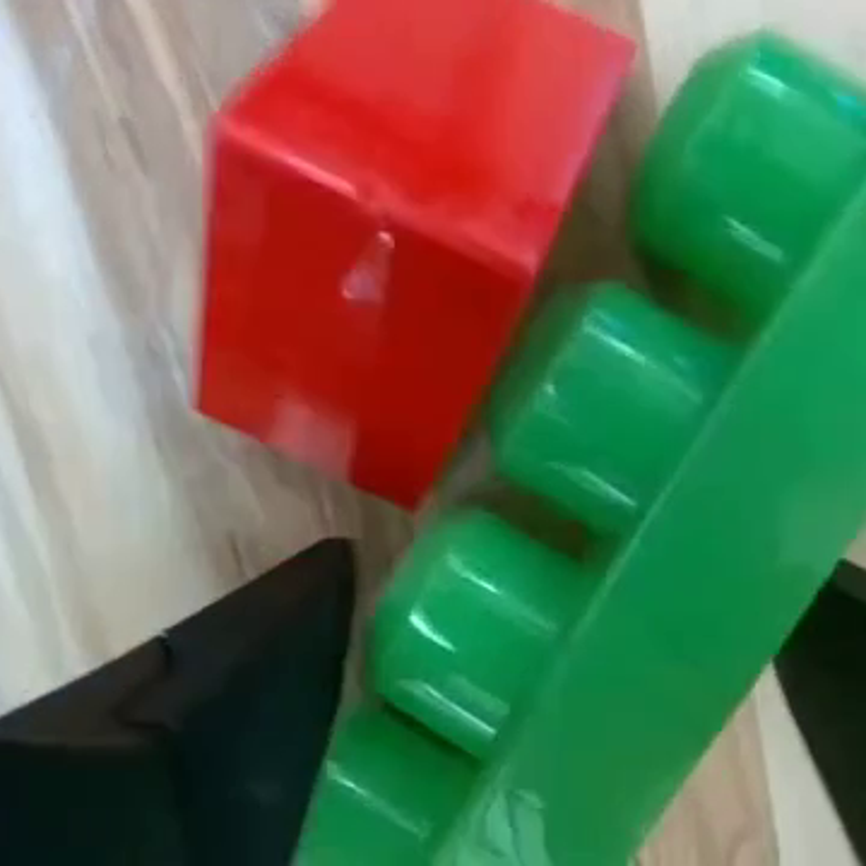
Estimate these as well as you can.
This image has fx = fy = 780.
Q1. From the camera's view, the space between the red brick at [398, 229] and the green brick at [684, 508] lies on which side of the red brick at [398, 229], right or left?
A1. right

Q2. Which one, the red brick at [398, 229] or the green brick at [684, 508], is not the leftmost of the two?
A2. the green brick

